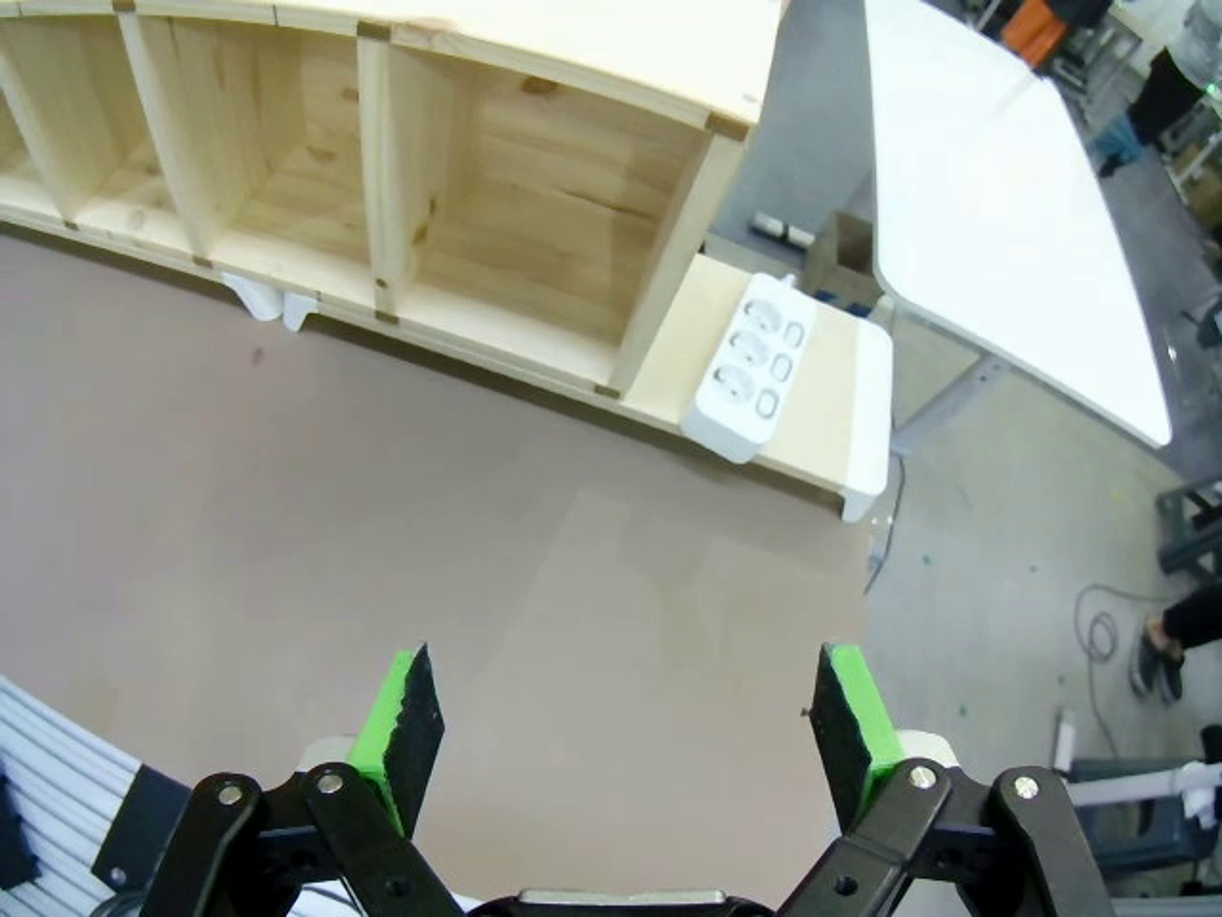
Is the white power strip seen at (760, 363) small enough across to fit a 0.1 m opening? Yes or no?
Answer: yes
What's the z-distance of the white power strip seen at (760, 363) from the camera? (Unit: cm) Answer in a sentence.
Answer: The white power strip seen at (760, 363) sits 56 cm from the camera.
